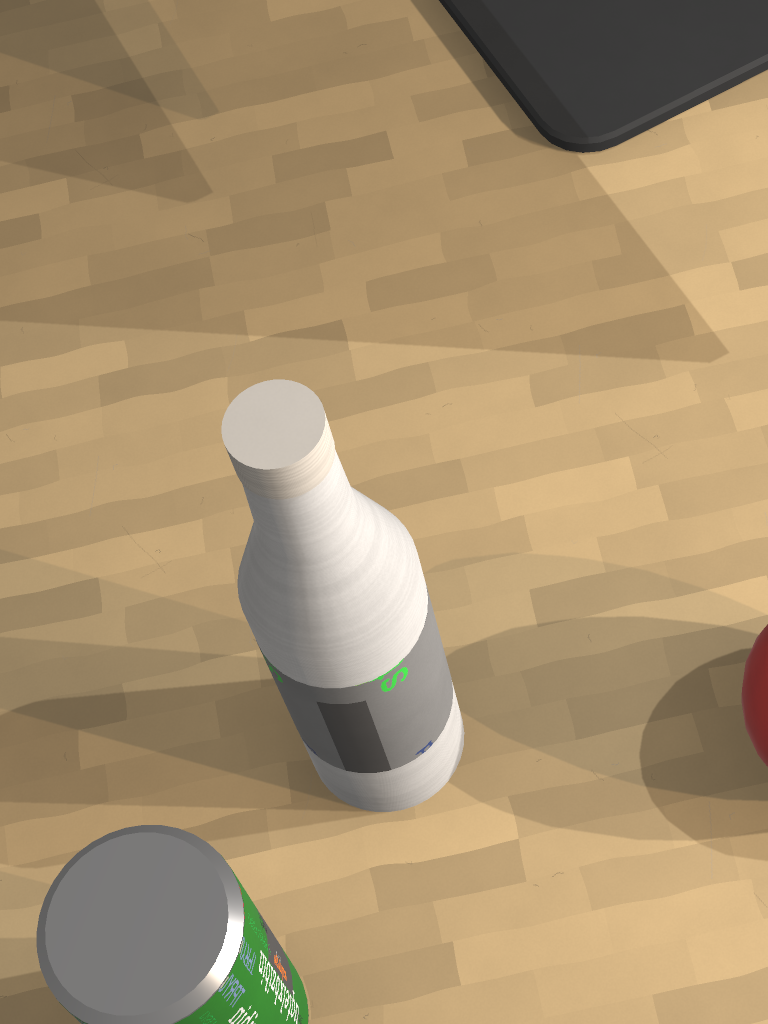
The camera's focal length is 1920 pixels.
Query: How far into the scene is the bottle seen at (340, 609), counting from the camera?
Result: around 59.5 cm
Query: How far into the scene is the can seen at (162, 937), counting from the camera?
Result: around 58.7 cm
Query: How far into the scene is the spot at (347, 17), counting from the camera?
Result: around 93.1 cm
Query: How far into the scene is the spot at (647, 389), counting from the camera?
Result: around 80.3 cm
Query: How far into the scene is the spot at (174, 859), counting from the camera?
Result: around 59.9 cm
Query: How far into the scene is the spot at (19, 298), counting from the camera?
Result: around 87.4 cm
Query: Is the spot at (478, 263) further away from the camera than the spot at (361, 512)?
Result: yes
Query: Determine the distance from the spot at (361, 512) to the can seen at (162, 937).
Result: around 14.4 cm
